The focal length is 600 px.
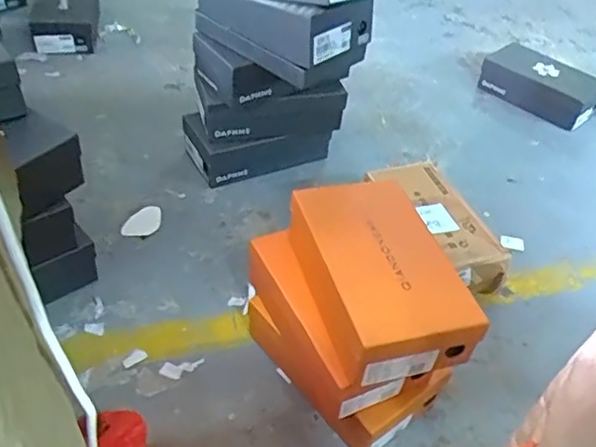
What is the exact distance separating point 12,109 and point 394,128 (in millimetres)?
962

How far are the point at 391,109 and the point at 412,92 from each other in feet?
0.386

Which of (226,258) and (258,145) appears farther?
(258,145)

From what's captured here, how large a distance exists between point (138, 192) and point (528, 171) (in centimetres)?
90.6

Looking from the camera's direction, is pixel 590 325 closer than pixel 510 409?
No

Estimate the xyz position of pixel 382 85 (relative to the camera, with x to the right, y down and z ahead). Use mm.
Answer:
(236, -384, 1684)

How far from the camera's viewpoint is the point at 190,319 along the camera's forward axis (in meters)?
1.028

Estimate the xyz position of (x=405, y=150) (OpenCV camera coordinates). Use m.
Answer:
(0.265, -0.179, 1.484)

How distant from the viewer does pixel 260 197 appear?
52.99 inches

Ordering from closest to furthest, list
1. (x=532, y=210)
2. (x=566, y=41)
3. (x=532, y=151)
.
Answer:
(x=532, y=210)
(x=532, y=151)
(x=566, y=41)

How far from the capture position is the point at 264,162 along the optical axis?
1304 mm

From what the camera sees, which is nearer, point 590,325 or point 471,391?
point 471,391

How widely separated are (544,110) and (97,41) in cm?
120.7

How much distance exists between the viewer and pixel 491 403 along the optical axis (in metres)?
0.977

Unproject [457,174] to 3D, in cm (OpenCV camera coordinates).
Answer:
(38.1, -11.7, 144.6)

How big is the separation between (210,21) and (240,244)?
420 mm

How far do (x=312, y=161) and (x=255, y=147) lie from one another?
16.8cm

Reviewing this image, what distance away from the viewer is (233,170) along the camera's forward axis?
50.70 inches

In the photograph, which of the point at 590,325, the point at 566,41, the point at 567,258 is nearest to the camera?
the point at 590,325

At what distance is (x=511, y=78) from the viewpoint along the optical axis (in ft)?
5.433

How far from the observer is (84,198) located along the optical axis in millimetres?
1157

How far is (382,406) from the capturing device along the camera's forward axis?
0.836 m

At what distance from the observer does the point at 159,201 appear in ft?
4.085
